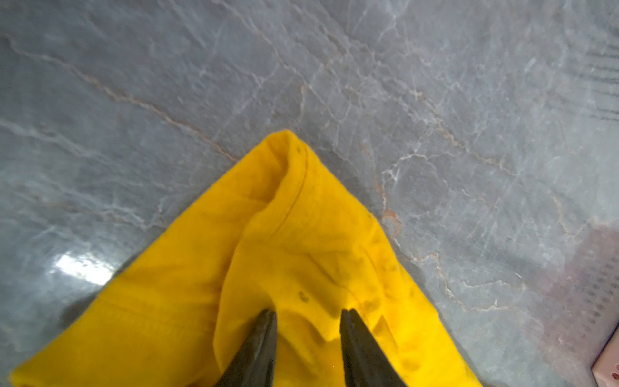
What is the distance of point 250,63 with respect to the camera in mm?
70

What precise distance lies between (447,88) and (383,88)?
37mm

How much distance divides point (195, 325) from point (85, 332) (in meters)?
0.030

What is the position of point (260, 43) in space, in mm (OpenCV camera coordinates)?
(-15, -46, 70)

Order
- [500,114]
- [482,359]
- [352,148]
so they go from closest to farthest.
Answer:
[352,148]
[500,114]
[482,359]

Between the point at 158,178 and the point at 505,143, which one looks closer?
the point at 158,178

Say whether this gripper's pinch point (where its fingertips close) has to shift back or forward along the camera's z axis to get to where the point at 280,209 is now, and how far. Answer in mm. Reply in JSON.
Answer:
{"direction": "back", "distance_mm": 18}

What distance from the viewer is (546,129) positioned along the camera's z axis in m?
0.137

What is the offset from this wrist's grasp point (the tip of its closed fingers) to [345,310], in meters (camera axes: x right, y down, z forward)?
(0.016, -0.005, -0.005)

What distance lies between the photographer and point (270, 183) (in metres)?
0.078

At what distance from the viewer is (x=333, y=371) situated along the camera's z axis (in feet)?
0.315

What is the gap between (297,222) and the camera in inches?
3.18

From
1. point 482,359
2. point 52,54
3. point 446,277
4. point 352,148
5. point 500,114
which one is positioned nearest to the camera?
point 52,54

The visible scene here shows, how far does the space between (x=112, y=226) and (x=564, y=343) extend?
18.37 inches

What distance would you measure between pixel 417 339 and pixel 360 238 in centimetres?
8.4

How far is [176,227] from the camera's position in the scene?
71 mm

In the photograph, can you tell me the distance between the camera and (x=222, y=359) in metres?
0.076

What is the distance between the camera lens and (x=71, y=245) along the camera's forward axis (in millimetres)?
65

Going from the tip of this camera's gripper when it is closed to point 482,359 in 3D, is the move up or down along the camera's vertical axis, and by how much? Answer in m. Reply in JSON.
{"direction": "down", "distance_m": 0.087}

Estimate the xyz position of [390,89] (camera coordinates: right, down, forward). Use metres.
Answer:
(0.035, -0.041, 0.091)

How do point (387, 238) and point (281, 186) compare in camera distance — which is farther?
point (387, 238)

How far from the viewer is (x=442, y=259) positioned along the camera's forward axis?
13.2 cm

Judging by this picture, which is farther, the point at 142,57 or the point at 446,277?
the point at 446,277

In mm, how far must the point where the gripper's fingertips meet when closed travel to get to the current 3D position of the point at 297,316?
9

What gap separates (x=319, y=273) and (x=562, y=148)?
192 mm

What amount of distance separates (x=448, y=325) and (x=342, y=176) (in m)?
0.144

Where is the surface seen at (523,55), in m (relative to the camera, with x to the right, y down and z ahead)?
(0.113, -0.068, 0.113)
